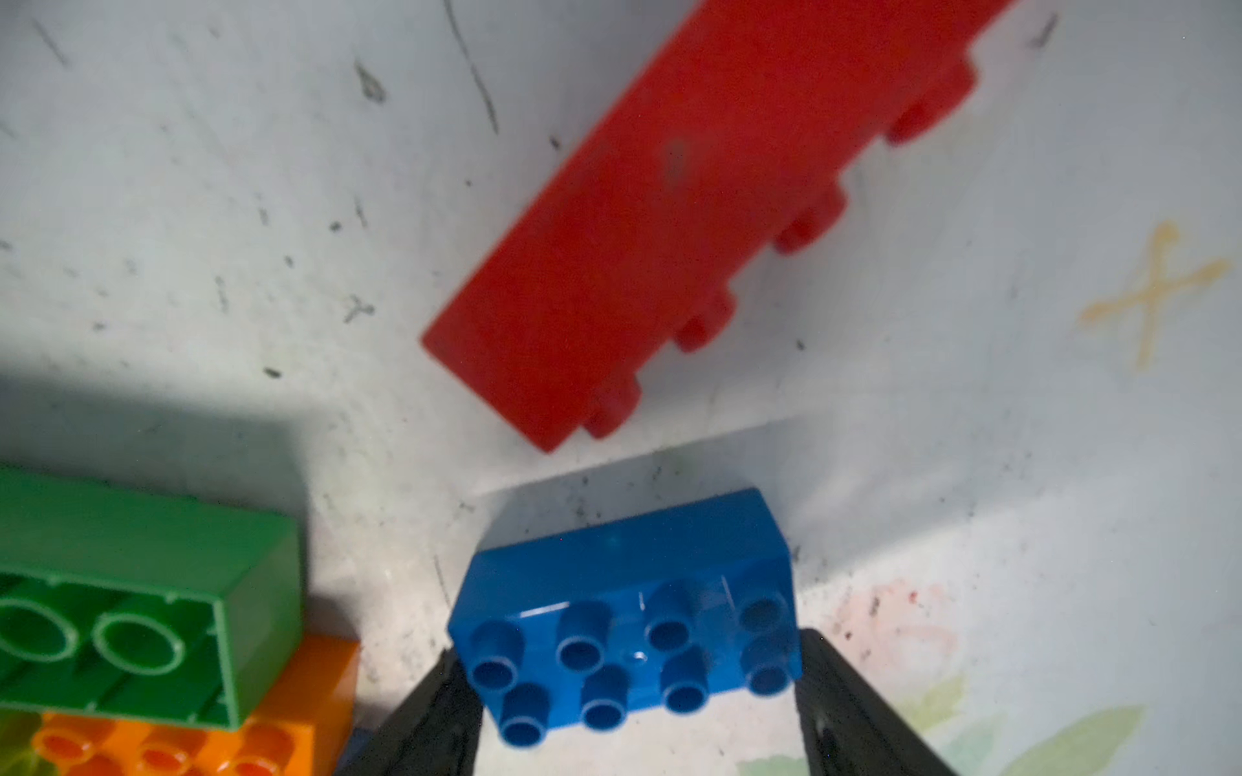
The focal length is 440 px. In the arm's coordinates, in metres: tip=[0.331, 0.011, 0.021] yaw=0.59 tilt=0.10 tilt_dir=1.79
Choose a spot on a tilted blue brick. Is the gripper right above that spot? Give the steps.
Tilted blue brick: at (625, 606)
Going straight down, the gripper lands at: (630, 650)
Error right in the picture ≈ -0.001 m
Error up in the picture ≈ 0.019 m
Picture right, in the arm's axes = (cos(yaw), sin(yaw)) = (cos(0.59), sin(0.59)) = (0.831, 0.556)
Picture up, in the arm's axes = (-sin(yaw), cos(yaw)) = (-0.556, 0.831)
Move = error right · picture right + error up · picture up = -0.001 · (0.831, 0.556) + 0.019 · (-0.556, 0.831) = (-0.011, 0.015) m
New position = tip + move = (0.331, 0.011) + (-0.011, 0.015) = (0.320, 0.026) m
Distance to move = √((-0.011)² + 0.015²) = 0.019 m
Lined up (within 0.02 m)? 0.019 < 0.02, so yes
